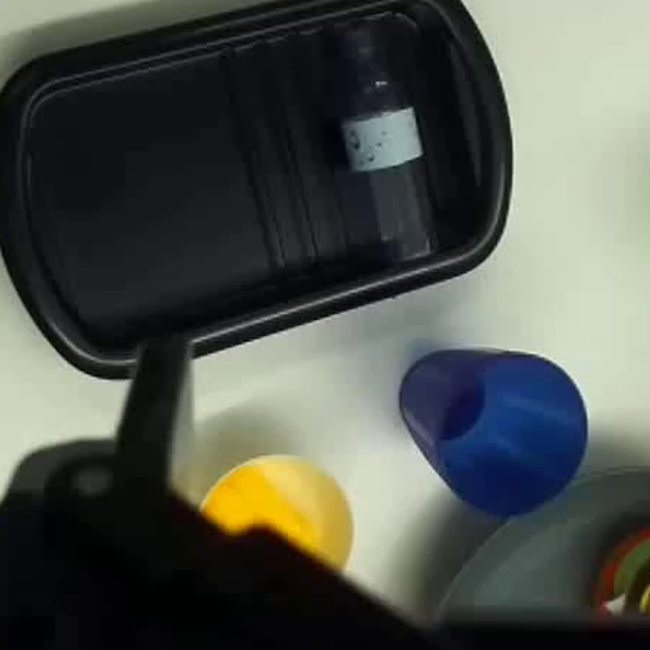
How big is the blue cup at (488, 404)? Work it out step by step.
Actual size ≈ 8.5 cm
Edges: (450, 350), (553, 495)
Apparent size = √((553 − 450)² + (495 − 350)²) = 178 px
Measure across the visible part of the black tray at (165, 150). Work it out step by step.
Actual size ≈ 15.2 cm
Edges: (213, 17), (290, 326)
Apparent size = √((290 − 213)² + (326 − 17)²) = 318 px
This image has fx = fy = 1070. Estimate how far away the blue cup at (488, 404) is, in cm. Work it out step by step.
Distance = focal length × actual size / apparent size = 1070 × 8.5 / 178 = 51.1 cm
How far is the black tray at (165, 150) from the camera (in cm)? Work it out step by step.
Distance = focal length × actual size / apparent size = 1070 × 15.2 / 318 = 51.1 cm
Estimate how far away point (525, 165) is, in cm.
57.5
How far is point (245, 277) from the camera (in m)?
0.536
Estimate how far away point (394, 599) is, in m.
0.580
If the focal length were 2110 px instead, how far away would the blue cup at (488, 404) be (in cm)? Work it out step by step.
Distance = focal length × actual size / apparent size = 2110 × 8.5 / 178 = 100.8 cm
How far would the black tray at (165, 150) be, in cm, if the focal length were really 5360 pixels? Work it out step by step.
Distance = focal length × actual size / apparent size = 5360 × 15.2 / 318 = 256.2 cm
